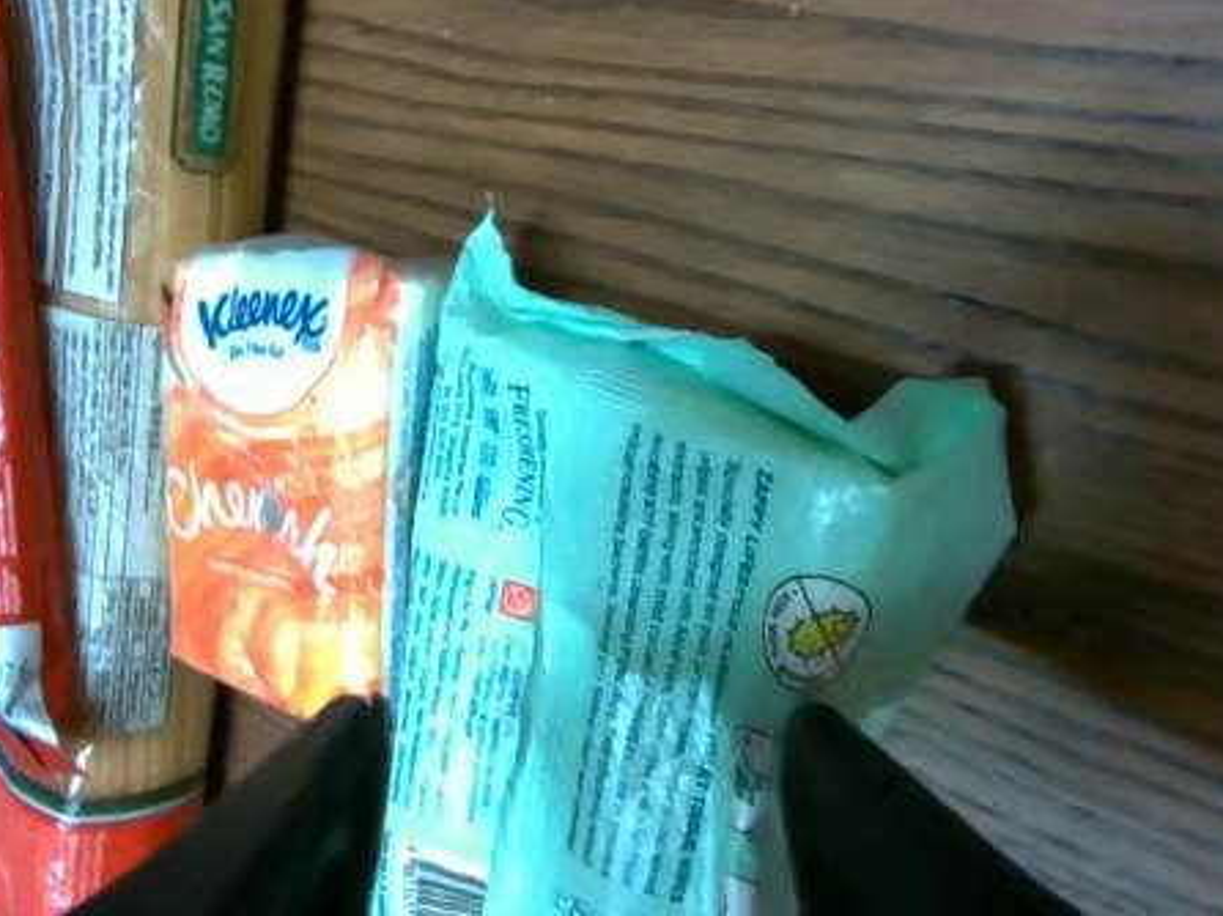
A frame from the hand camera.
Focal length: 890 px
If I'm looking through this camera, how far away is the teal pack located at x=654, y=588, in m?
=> 0.100 m.
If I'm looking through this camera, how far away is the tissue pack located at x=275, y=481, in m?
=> 0.136 m.
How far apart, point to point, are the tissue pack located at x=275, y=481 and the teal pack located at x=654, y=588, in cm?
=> 6.6 cm.
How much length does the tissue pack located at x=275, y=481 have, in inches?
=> 3.0 in.
